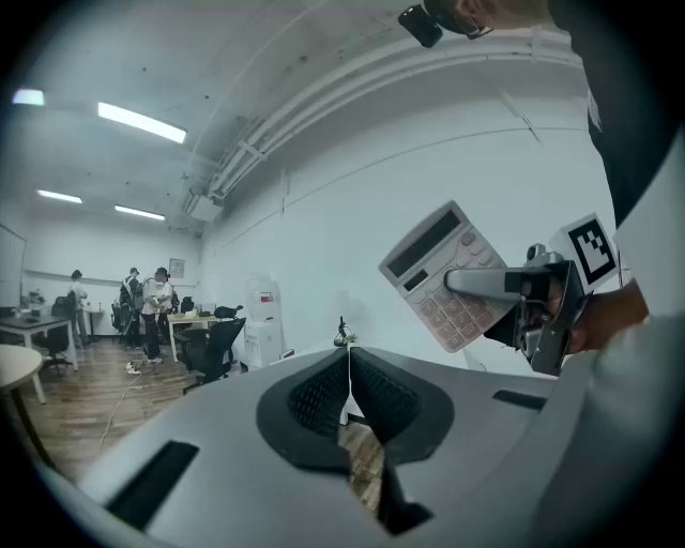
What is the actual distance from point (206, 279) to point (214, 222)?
1492mm

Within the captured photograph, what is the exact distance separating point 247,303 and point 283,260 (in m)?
0.585

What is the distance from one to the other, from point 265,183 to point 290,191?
0.771m

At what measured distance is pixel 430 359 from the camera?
85.4 cm

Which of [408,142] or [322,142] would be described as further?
[322,142]

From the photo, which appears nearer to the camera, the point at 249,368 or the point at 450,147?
the point at 450,147

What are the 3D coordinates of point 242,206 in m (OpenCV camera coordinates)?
(-1.837, -1.177, 2.510)

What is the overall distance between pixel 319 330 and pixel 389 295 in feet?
2.193

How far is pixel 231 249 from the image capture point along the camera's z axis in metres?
2.500

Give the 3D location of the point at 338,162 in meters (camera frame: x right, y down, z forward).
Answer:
(-0.059, -1.097, 1.439)

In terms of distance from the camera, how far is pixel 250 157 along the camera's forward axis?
5.163 ft

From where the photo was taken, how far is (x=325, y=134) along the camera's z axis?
1.617m

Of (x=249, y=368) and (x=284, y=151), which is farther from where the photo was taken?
(x=284, y=151)

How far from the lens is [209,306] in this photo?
110.68 inches

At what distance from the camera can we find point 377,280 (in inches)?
43.83

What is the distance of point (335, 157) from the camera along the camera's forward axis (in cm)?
147.3

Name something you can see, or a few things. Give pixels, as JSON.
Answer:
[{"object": "calculator", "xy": [428, 257]}]

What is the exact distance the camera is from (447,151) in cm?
92.0
